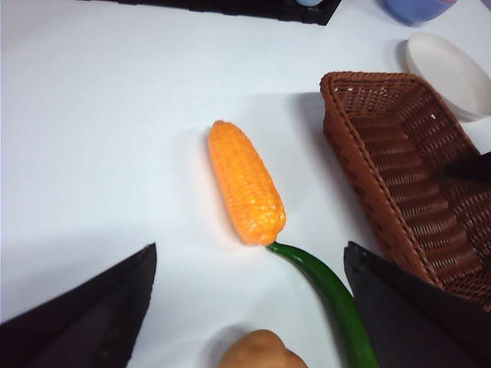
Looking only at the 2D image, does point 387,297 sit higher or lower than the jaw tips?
In the 2D image, point 387,297 appears lower than the jaw tips.
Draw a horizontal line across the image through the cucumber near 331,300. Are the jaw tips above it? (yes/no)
Yes.
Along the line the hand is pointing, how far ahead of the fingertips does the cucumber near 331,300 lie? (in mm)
138 millimeters or so.
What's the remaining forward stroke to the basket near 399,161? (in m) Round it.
0.31 meters ahead.
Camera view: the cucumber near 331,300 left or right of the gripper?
For the cucumber near 331,300, it's right.
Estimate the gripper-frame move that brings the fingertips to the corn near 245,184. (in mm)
The fingertips will meet the corn near 245,184 after a gripper-frame move of 5 millimeters to the left, 36 millimeters down and 175 millimeters forward.
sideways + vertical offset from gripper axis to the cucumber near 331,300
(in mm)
Move 71 millimeters to the right and 132 millimeters down.
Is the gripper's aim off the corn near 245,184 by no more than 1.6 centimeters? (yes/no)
no
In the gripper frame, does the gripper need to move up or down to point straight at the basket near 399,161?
For pointing at the basket near 399,161, the required vertical shift in gripper coordinates is down.
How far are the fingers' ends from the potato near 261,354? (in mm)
The gap is 130 millimeters.
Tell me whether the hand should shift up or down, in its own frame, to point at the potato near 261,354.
For pointing at the potato near 261,354, the required vertical shift in the gripper's own frame is down.
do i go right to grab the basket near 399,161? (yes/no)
yes
